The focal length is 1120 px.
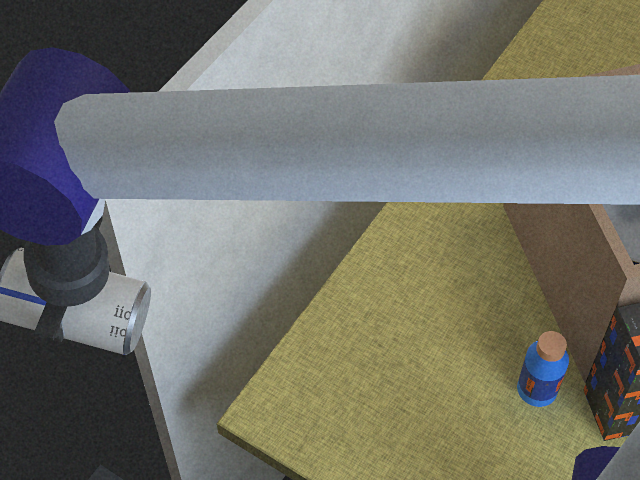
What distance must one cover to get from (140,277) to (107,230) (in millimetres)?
94

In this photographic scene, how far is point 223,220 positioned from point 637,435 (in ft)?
1.668

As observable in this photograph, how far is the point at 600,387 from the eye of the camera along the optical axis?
121.7cm

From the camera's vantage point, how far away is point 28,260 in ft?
2.937

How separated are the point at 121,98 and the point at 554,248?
26.88 inches

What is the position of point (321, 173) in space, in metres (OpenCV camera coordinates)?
(0.001, -0.039, 0.659)

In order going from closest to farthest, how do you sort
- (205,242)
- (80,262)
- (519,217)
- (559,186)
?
(559,186)
(80,262)
(205,242)
(519,217)

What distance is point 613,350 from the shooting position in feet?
3.798

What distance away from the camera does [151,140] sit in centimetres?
70.0

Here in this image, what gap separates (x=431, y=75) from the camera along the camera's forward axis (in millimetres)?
1590

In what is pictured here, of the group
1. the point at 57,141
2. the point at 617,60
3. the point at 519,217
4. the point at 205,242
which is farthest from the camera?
the point at 617,60

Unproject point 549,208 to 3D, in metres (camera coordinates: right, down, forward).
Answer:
(0.258, -0.035, 1.263)

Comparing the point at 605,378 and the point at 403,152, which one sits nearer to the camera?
the point at 403,152

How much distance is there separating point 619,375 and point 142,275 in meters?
0.495

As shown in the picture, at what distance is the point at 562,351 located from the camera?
3.888 ft

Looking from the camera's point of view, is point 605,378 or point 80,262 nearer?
point 80,262

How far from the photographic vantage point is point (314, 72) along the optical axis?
1227 mm

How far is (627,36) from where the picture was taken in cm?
159.1

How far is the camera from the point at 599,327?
3.931ft

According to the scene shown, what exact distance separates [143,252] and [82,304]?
13.6 cm

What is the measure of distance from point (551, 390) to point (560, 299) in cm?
11.7

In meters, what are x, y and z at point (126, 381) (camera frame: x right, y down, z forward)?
(-0.347, 0.254, 2.020)
